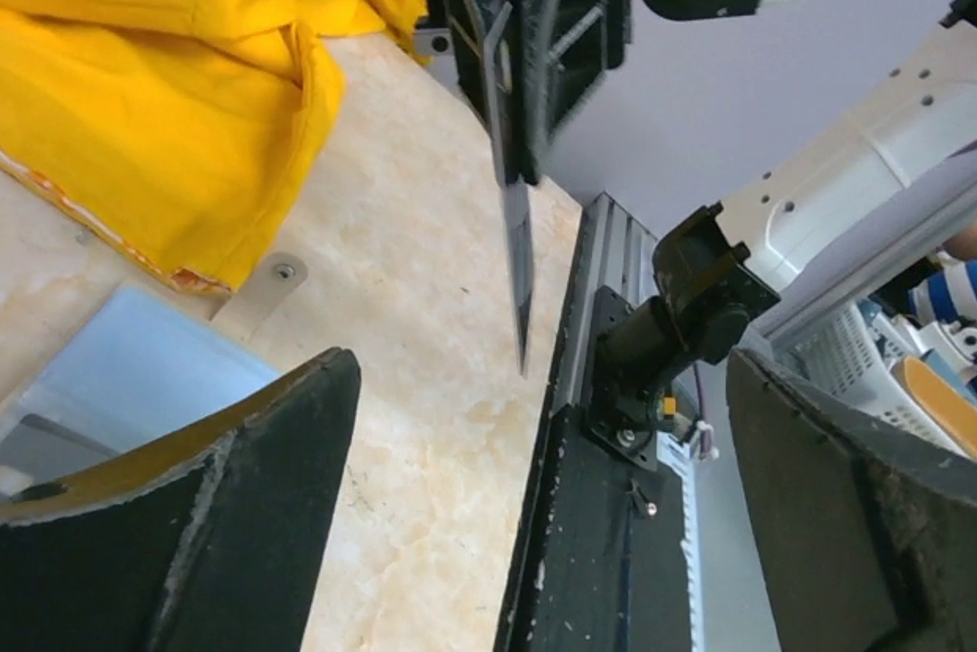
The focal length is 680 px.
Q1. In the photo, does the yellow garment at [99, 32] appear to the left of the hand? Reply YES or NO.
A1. YES.

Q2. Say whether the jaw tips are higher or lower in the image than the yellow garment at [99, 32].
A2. Lower.

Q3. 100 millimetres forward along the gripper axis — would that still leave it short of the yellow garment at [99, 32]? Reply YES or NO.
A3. YES.

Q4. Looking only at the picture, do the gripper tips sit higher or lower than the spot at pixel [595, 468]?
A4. Higher.

